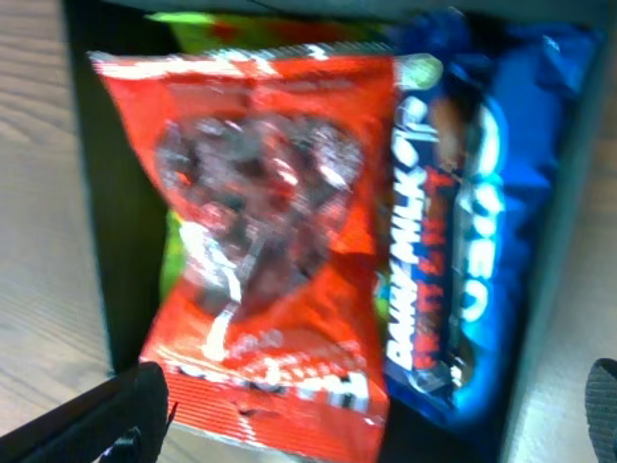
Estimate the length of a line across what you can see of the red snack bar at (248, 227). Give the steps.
Real span ≈ 15.2 cm
Edge pixels: (243, 53), (256, 445)
Span in pixels = √((256 − 243)² + (445 − 53)²) = 392 px
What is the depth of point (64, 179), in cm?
31.5
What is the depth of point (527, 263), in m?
0.165
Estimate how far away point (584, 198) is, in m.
0.184
